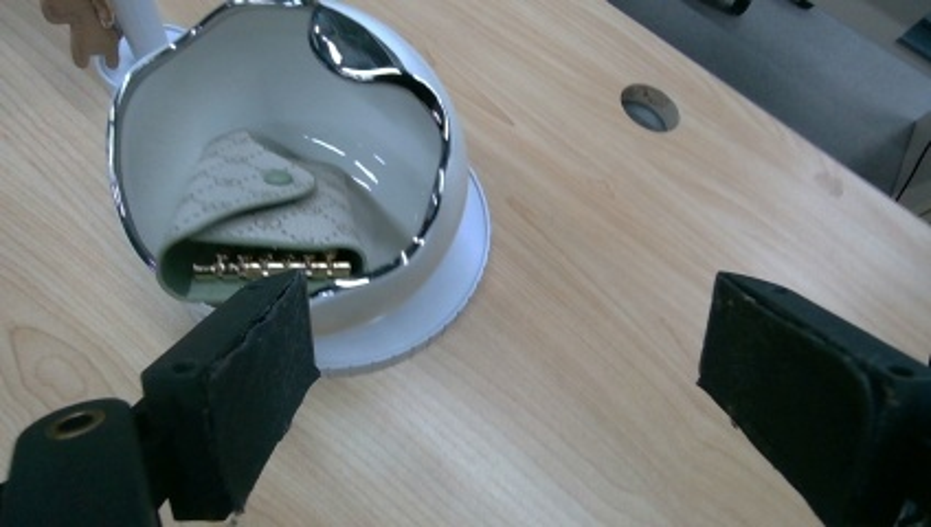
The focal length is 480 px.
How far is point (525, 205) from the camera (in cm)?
30.0
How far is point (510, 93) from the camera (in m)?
0.34
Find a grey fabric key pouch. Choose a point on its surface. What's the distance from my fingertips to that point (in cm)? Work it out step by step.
Where the fingertips would meet: pixel (502, 291), depth ≈ 11.2 cm
Grey fabric key pouch: pixel (262, 225), depth ≈ 15.6 cm
Ahead = object depth - fingertip depth = 15.6 - 11.2 = 4.4 cm
Right of the fingertips ≈ -7.5 cm
Down from the fingertips ≈ -1.9 cm
Straight-line distance = √(ahead² + right² + down²) = √(4.4² + (-7.5)² + (-1.9)²) = 8.9 cm
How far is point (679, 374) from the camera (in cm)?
27.0
